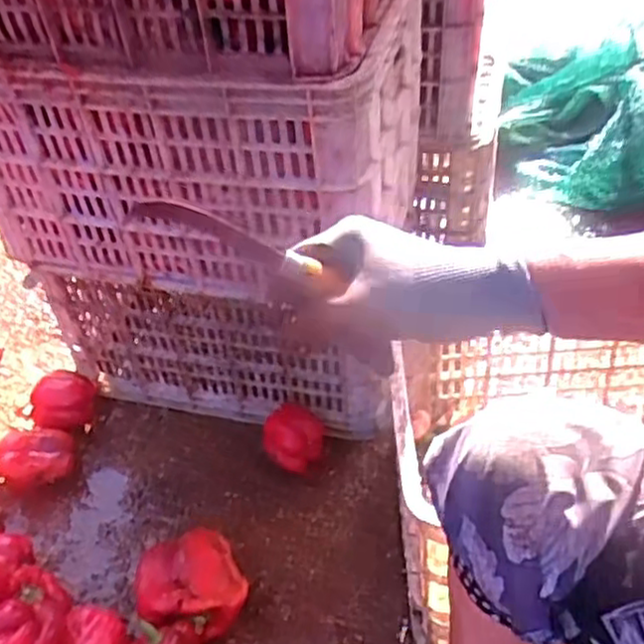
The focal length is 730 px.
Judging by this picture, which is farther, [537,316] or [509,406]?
[509,406]

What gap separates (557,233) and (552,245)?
5.1 cm

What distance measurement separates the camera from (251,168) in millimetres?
741

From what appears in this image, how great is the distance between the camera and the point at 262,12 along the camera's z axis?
62.1 centimetres

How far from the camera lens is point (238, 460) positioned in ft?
3.480

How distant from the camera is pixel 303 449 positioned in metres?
1.020

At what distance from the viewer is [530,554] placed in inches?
17.36

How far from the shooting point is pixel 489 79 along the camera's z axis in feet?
4.252

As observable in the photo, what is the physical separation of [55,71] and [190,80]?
0.147 metres

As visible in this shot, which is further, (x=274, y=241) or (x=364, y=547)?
(x=364, y=547)

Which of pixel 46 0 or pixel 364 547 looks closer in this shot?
pixel 46 0

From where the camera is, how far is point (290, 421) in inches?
40.26

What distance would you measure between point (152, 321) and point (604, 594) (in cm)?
75.1

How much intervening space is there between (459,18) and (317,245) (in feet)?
2.260

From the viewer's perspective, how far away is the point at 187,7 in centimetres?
63.1

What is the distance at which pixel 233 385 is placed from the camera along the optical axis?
1099 millimetres

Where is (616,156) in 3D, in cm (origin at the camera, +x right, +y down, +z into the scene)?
(55.4, -31.2, 138.8)

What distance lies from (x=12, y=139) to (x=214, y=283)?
27.8 centimetres

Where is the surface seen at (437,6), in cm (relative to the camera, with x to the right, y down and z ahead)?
(15.7, -43.0, 99.3)

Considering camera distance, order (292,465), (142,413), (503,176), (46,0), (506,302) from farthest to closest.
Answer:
1. (503,176)
2. (142,413)
3. (292,465)
4. (46,0)
5. (506,302)

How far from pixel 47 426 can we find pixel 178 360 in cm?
22.7

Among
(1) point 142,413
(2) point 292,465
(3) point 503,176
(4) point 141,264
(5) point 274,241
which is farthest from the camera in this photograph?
(3) point 503,176

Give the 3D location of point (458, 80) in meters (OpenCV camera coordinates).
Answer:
(0.199, -0.352, 1.069)
